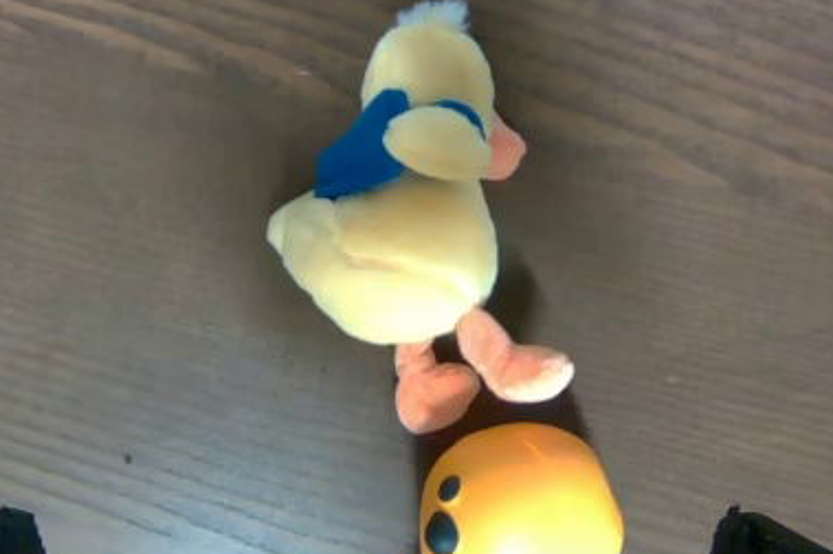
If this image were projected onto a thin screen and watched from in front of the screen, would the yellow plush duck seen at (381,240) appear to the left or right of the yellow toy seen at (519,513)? Left.
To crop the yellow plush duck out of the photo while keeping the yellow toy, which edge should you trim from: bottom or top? Top.
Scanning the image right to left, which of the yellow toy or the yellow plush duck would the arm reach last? The yellow plush duck.
